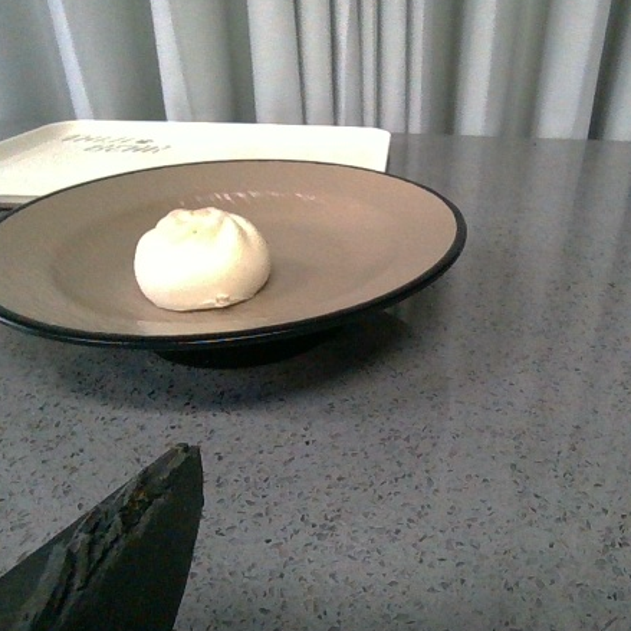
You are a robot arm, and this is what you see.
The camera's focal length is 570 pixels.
Is the off-white bun still farther away than 350 millimetres along the line the tool tip is pointing?
no
Please report the distance between the fingertips and the plate at <357, 236>.
about 229 millimetres
so is the off-white bun left of the tool tip or what
yes
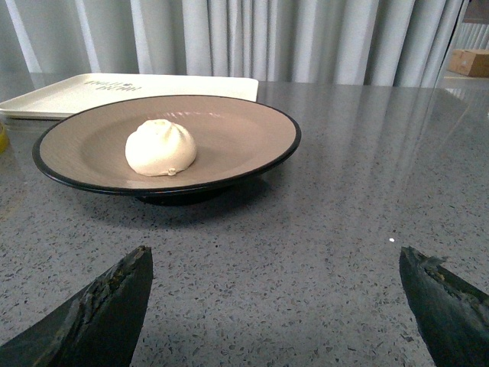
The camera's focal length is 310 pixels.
Is the plate at <243, 138> still farther away than 100 millimetres along the line the tool tip is pointing?
yes
Please report the distance between the fingertips and the off-white bun.
about 162 millimetres
so is the plate at <243, 138> left of the tool tip or what
yes
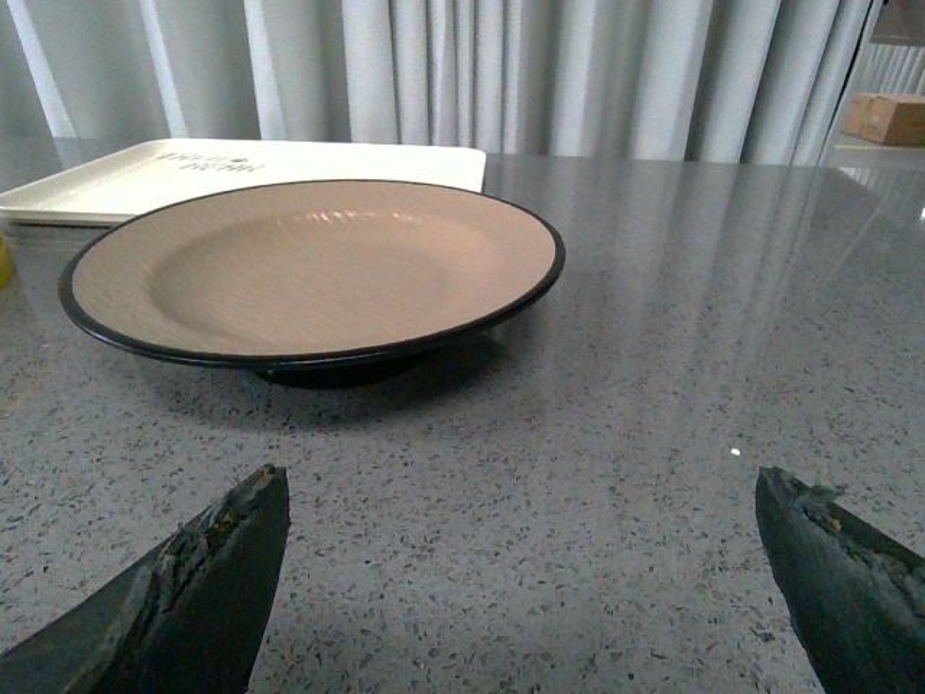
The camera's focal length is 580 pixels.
Is the plate at <310, 273> still farther away than 450 millimetres along the line the tool tip is pointing?
no
so is the plate at <310, 273> left of the tool tip or what
yes
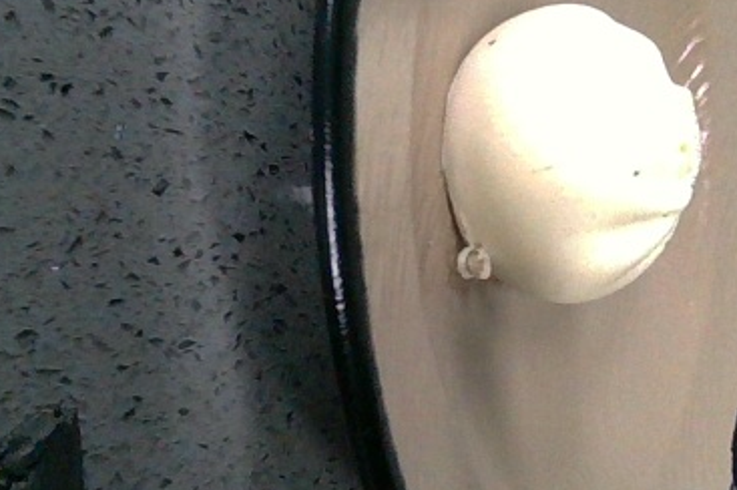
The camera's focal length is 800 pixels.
Is the off-white bun still farther away than 100 millimetres along the line the tool tip is pointing?
no
so is the beige plate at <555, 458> left of the tool tip or what
no
